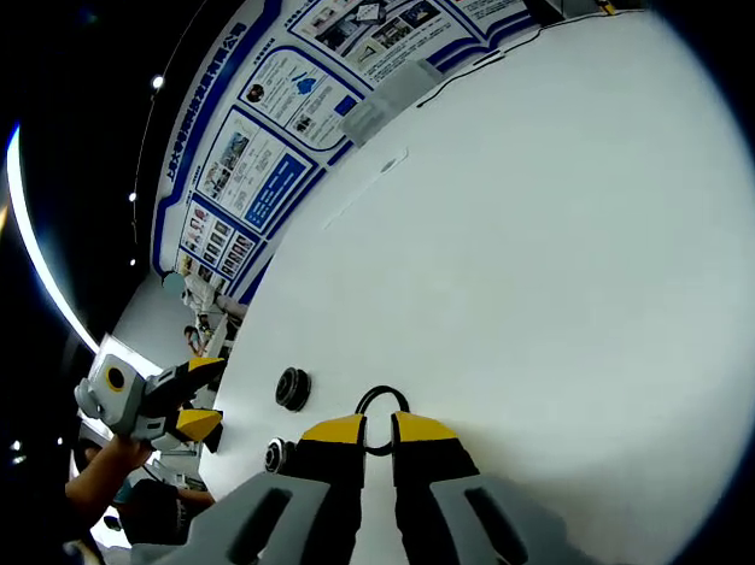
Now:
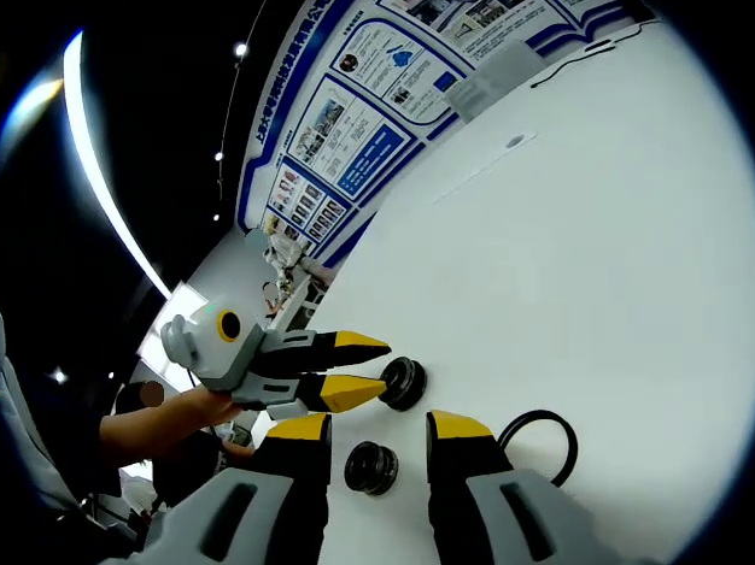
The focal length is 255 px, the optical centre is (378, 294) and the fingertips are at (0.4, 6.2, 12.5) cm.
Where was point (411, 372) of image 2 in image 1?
[295, 379]
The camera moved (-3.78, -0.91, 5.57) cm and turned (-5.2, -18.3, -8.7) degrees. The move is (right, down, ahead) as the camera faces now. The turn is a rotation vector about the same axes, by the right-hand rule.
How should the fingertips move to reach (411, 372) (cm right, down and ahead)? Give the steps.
Match in image 1: (295, 379)
Lens distortion: too large to triangulate
Estimated depth: about 18.6 cm
Right of the camera: about 2.5 cm
Down from the camera: about 5.9 cm
Offset = (right, down, depth) - fingertips = (2.5, 5.9, 18.6) - (0.4, 6.2, 12.5) = (2.1, -0.3, 6.1) cm
Between the fingers? no
